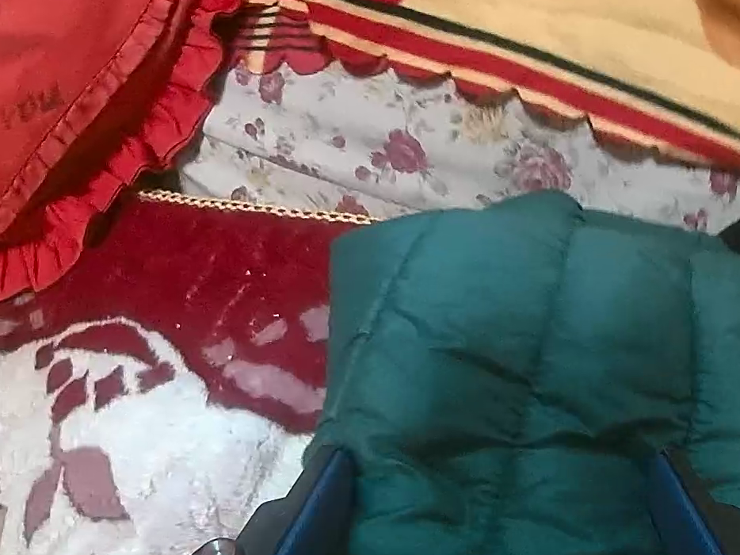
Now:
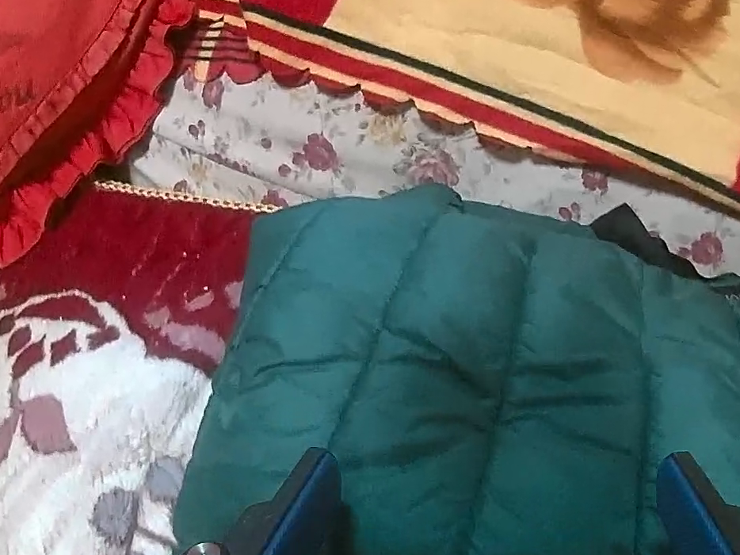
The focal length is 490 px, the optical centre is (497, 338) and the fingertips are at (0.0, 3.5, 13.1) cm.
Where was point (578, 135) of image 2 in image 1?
[706, 132]
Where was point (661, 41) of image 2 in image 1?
out of view
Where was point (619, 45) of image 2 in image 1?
out of view
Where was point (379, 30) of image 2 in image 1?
[467, 10]
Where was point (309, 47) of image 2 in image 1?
[385, 29]
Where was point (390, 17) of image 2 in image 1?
out of view
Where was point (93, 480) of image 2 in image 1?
out of view
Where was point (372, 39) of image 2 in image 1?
[461, 19]
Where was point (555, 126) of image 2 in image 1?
[677, 121]
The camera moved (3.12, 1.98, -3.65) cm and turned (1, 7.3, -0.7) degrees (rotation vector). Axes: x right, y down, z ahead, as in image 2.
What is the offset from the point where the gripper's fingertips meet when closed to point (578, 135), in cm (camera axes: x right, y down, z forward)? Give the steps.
In image 1: (706, 132)
Lens distortion: too large to triangulate
Depth by eye ≈ 26.4 cm
Right of the camera ≈ 4.7 cm
Down from the camera ≈ -11.7 cm
Offset = (right, down, depth) − fingertips = (4.7, -11.7, 26.4) − (0.0, 3.5, 13.1) = (4.7, -15.2, 13.3) cm
Is that point where the fingertips would close? no
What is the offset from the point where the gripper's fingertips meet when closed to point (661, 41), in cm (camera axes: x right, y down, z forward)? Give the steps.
In image 1: out of view, so can't triangulate
Depth by eye ≈ 25.0 cm
Right of the camera ≈ 10.1 cm
Down from the camera ≈ -18.3 cm
Offset = (right, down, depth) − fingertips = (10.1, -18.3, 25.0) − (0.0, 3.5, 13.1) = (10.1, -21.8, 11.9) cm
Is that point where the fingertips would close? no
